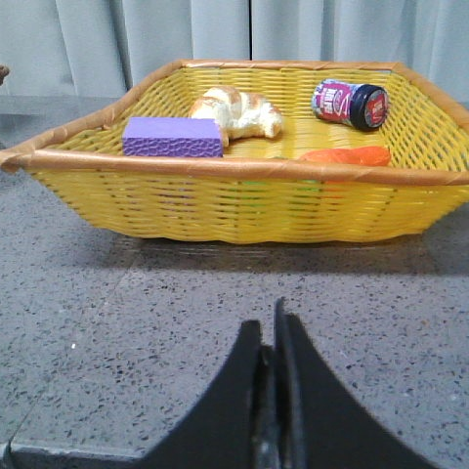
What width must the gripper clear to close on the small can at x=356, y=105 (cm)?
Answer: Approximately 4.4 centimetres.
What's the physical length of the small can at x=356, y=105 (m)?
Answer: Approximately 0.088 metres.
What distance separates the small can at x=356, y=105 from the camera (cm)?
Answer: Approximately 52.1 centimetres.
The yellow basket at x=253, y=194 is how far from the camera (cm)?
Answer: Approximately 26.8 centimetres.
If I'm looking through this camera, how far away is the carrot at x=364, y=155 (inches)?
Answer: Approximately 15.0 inches.
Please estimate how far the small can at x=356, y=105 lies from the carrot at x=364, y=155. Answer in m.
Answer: Approximately 0.159 metres.
